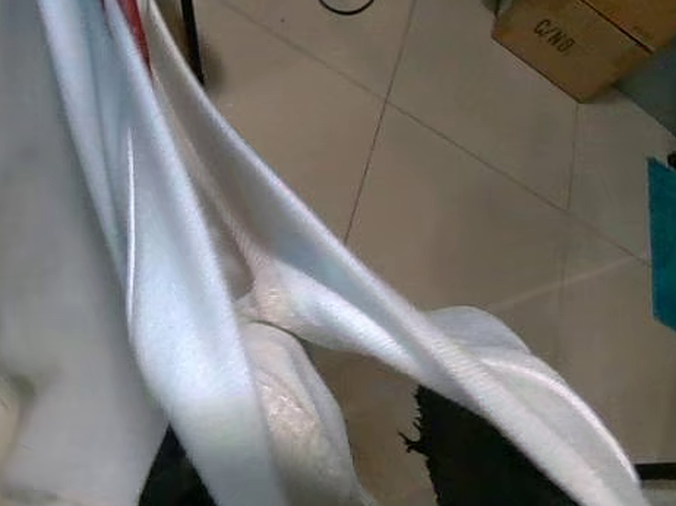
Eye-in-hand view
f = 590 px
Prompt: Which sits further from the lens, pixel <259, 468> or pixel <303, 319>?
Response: pixel <303, 319>

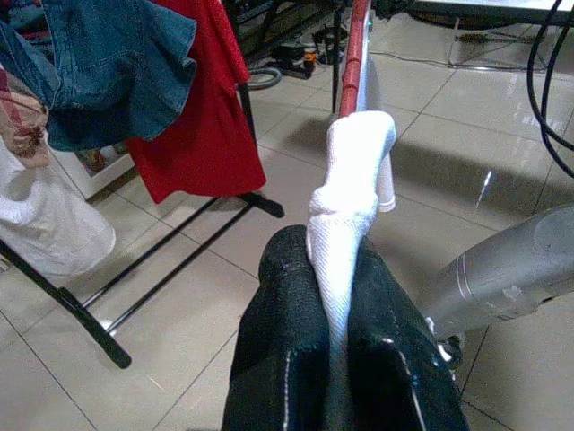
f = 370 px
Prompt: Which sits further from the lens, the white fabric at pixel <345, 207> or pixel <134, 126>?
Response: pixel <134, 126>

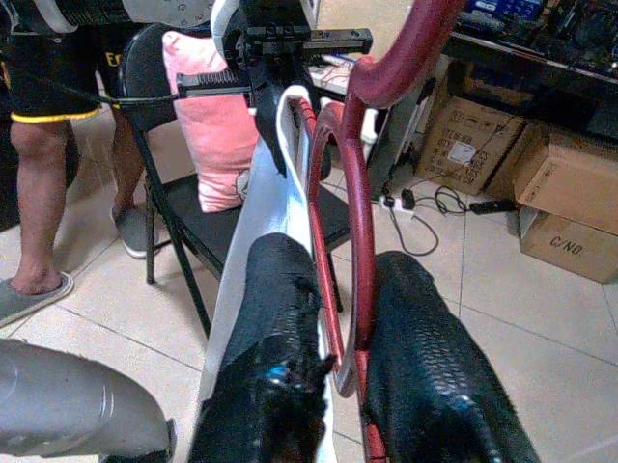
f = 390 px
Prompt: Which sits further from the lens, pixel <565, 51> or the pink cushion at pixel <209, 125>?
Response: pixel <565, 51>

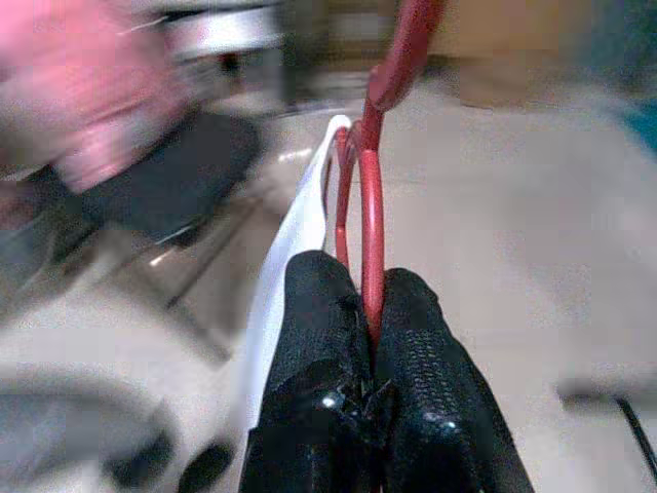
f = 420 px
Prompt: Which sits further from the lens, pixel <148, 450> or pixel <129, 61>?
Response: pixel <129, 61>

